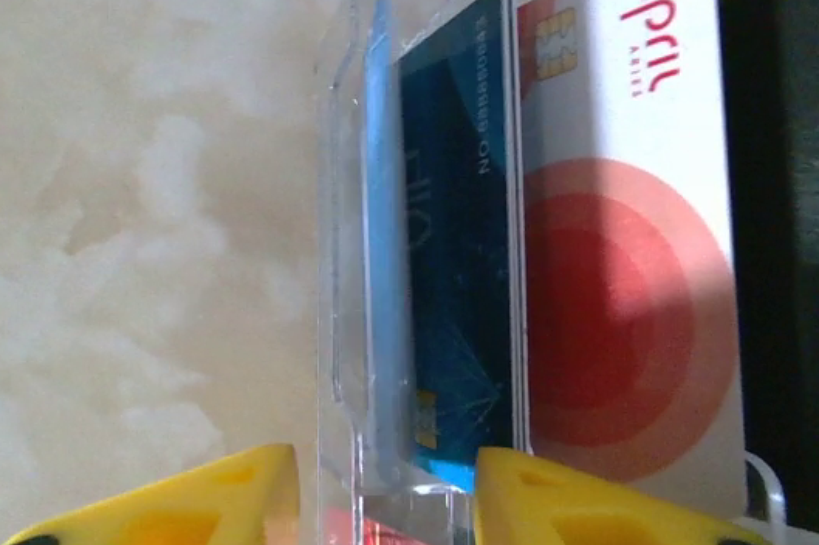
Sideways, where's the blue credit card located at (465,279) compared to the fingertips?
0.012 m right

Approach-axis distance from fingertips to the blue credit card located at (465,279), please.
0.014 m

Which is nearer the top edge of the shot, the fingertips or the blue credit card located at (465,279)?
the blue credit card located at (465,279)

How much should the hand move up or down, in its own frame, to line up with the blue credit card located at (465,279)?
0.027 m up

